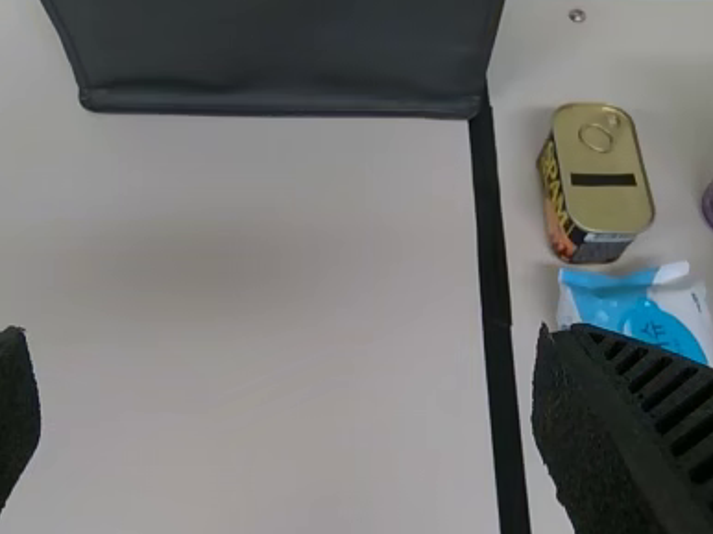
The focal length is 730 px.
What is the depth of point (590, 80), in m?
0.562
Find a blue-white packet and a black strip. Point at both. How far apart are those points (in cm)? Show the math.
Blue-white packet: at (654, 305), depth ≈ 42.2 cm
Black strip: at (486, 182), depth ≈ 52.0 cm
Offset in the image plane ≈ 11.8 cm
Depth offset = 52.0 - 42.2 = 9.8 cm
Distance = sqrt(offset in the image plane^2 + depth offset^2) = sqrt(11.8^2 + 9.8^2) = 15.3 cm
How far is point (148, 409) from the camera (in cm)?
44.6
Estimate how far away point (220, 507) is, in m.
0.422
